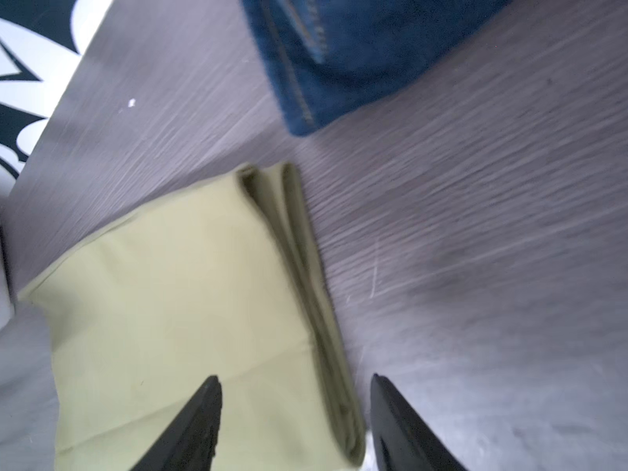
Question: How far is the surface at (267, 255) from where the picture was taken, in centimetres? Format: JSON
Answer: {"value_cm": 14.5}

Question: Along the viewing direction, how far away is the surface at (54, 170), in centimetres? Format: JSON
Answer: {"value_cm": 32.6}

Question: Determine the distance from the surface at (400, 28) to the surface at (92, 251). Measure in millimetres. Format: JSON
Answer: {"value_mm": 283}

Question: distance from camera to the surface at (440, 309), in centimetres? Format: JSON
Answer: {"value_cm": 12.0}

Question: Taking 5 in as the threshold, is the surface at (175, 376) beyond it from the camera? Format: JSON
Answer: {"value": true}

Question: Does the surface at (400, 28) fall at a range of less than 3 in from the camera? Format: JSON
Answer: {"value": false}

